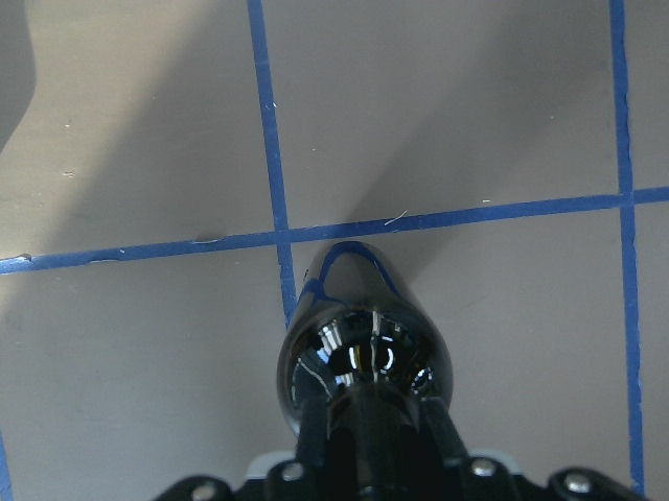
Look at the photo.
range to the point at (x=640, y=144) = 32.9 cm.
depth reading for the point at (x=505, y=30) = 32.5 cm.
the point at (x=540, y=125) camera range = 33.1 cm.
